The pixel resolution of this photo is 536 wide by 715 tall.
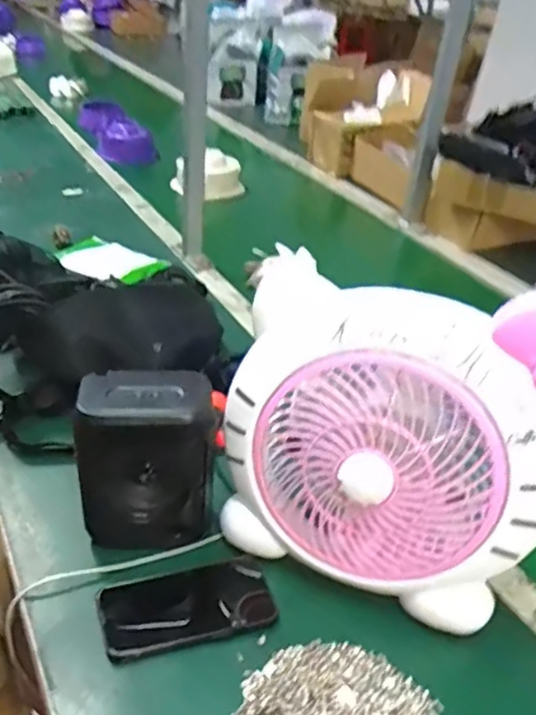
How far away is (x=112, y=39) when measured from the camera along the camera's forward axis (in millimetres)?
2302

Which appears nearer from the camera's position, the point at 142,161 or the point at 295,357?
the point at 295,357

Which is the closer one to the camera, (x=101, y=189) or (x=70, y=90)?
(x=101, y=189)

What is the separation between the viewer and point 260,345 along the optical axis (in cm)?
52.4

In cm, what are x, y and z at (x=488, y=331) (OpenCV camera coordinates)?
(14.0, -1.1, 45.3)

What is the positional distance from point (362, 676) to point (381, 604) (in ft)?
0.323

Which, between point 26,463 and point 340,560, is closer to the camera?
point 340,560

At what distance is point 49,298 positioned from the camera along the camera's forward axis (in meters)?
0.737

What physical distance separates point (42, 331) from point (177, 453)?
0.254 m

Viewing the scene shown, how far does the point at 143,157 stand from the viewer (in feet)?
4.791

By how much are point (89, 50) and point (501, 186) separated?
1765mm

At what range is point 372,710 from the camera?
43.7 centimetres

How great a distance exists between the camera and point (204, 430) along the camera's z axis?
21.61 inches

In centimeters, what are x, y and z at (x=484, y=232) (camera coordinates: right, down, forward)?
(33.6, -18.3, 114.9)

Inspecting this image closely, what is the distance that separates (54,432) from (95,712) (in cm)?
34.6

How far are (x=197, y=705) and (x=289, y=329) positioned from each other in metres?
0.292

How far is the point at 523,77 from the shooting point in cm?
267.7

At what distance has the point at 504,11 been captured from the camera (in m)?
2.558

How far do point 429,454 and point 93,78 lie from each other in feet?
7.241

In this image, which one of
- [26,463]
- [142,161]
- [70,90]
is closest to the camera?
[26,463]

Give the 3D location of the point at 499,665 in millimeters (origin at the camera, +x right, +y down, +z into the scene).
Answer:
(187, 251, 514)

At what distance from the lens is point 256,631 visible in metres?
0.510

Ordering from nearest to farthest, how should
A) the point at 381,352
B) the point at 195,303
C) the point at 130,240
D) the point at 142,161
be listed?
the point at 381,352
the point at 195,303
the point at 130,240
the point at 142,161
